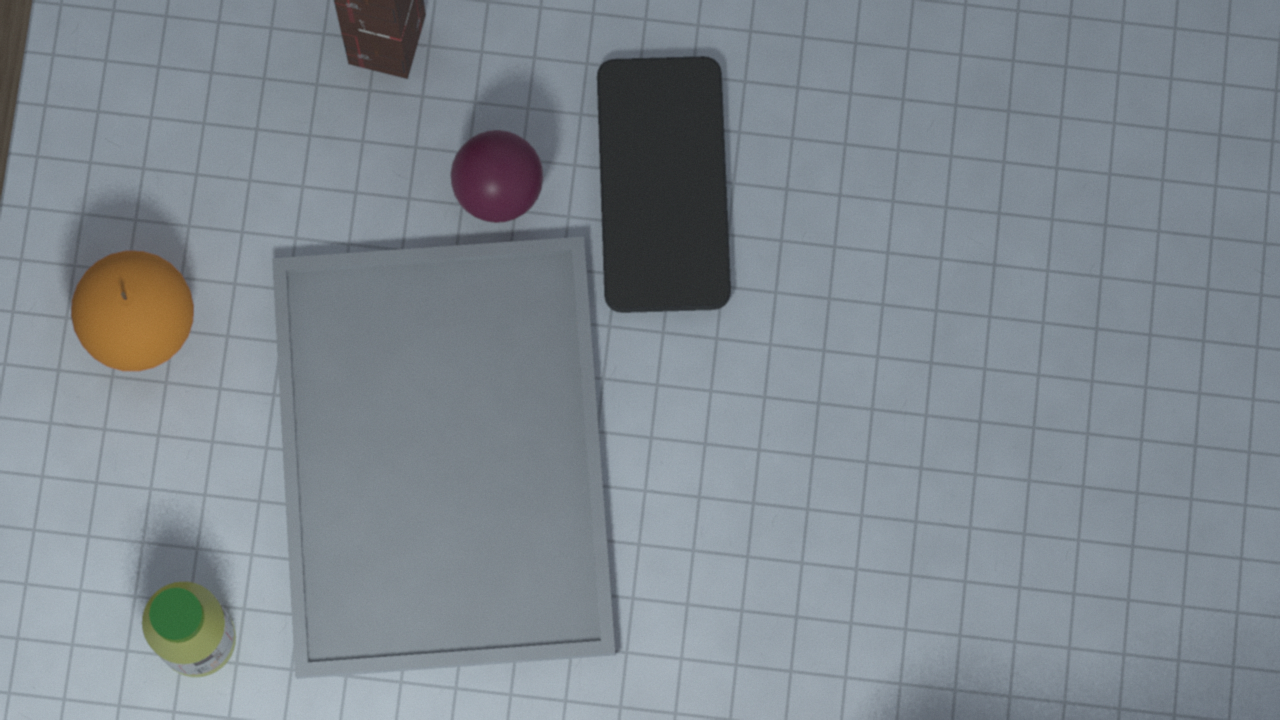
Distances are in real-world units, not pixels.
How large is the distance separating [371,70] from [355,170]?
0.07 meters

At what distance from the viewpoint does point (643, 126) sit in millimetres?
2071

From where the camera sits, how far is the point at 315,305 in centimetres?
204.9

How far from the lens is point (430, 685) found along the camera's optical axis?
2.00 meters

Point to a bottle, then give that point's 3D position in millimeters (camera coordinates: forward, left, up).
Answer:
(189, 629), at (1900, 256, -153)

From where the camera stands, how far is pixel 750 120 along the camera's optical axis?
6.829 ft

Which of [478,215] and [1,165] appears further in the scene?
[1,165]

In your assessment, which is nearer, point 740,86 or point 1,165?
point 740,86

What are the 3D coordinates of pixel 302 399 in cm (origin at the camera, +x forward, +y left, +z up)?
(203.6, 20.5, -2.4)

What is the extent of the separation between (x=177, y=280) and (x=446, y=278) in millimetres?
166

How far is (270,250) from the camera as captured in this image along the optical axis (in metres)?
2.06

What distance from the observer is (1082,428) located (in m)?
2.04

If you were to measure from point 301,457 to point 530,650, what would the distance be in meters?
0.18

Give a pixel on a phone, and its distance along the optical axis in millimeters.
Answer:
(663, 184), 2063 millimeters

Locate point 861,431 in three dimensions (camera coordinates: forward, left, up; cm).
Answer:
(204.1, -13.5, -4.4)

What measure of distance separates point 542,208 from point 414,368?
12.8 centimetres

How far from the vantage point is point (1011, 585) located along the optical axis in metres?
2.02

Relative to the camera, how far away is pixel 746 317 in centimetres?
205.5
